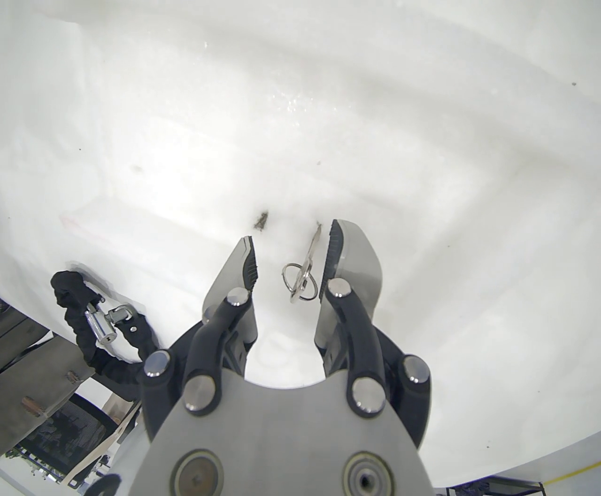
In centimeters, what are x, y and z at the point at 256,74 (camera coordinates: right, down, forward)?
(-1.7, -8.8, 11.6)

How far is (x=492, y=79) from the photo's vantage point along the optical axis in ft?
0.289

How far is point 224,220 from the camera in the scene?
170mm

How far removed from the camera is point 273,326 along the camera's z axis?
227mm

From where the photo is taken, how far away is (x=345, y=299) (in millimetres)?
79

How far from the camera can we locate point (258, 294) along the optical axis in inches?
8.18

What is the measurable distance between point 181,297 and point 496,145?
0.280 m

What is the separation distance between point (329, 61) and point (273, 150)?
0.052 meters

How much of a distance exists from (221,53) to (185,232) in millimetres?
130

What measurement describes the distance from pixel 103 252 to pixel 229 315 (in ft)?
0.777

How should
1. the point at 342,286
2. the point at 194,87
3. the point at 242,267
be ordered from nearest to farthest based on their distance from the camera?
the point at 342,286, the point at 242,267, the point at 194,87

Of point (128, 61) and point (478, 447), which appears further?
point (478, 447)

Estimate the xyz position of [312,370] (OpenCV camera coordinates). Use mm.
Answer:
(27, 148, 250)

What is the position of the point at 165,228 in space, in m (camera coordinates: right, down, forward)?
(-0.107, -0.010, 0.194)

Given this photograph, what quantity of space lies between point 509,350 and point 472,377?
47mm

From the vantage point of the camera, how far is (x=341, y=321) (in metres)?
0.073

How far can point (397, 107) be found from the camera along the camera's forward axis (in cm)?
10.3

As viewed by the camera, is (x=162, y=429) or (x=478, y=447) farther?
(x=478, y=447)

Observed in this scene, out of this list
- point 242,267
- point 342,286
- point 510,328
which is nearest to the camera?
point 342,286

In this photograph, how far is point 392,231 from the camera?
13.4cm

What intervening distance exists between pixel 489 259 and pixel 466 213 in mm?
35

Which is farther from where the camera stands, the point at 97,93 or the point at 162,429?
the point at 97,93

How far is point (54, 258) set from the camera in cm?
27.3
